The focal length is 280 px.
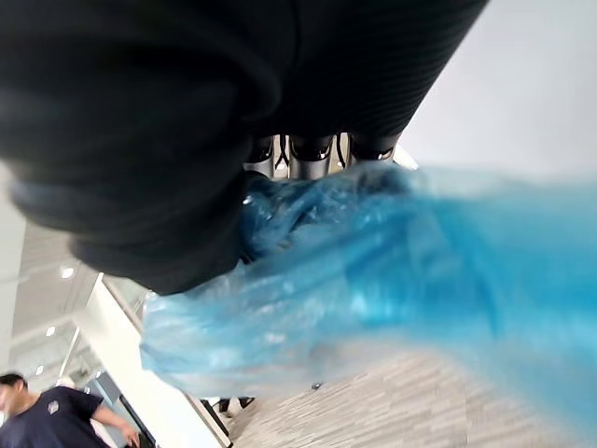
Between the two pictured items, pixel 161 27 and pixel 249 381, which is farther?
pixel 249 381

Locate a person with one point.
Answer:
(36, 411)

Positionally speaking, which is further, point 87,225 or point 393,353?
point 393,353

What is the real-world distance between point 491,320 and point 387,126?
6.1 centimetres

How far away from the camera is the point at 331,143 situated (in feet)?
0.332

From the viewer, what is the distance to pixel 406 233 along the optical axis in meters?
0.083

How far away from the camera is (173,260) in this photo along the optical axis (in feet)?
0.234

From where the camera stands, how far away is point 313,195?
0.291 ft

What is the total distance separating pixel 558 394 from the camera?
0.299 ft

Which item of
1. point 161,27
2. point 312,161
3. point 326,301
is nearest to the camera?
point 161,27

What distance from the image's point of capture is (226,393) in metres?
0.094

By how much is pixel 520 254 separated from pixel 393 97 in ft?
0.191

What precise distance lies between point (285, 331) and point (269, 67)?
0.064 meters

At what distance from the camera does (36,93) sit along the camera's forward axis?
0.038 m

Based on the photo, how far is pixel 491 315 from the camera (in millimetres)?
75

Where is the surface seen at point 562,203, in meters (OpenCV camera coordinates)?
(0.120, -0.015, 0.122)

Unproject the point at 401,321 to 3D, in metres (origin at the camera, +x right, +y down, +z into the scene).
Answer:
(0.030, 0.023, 0.077)

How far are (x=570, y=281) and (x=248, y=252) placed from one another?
0.091m
